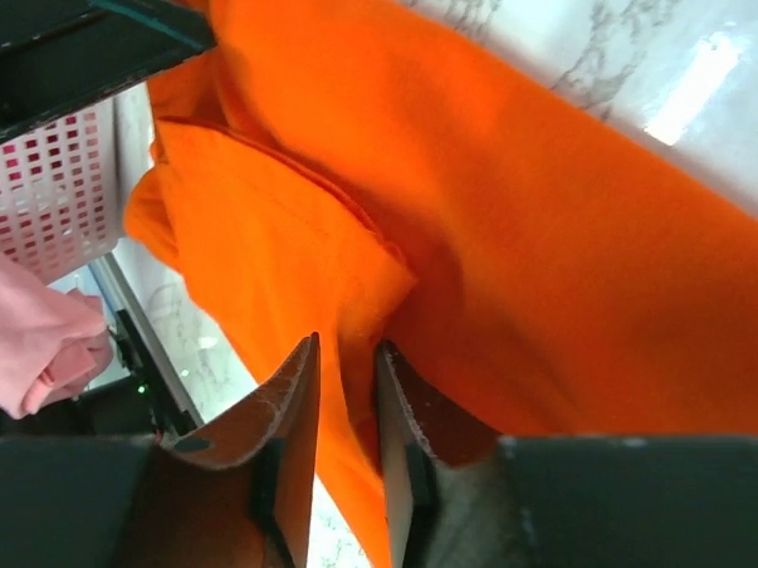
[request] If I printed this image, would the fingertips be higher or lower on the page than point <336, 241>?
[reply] lower
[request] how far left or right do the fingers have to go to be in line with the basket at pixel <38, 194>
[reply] left: 0.223 m
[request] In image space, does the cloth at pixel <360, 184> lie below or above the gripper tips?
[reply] above
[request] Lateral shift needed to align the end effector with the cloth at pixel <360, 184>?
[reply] right: 0.004 m
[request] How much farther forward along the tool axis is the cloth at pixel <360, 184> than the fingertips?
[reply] 0.039 m
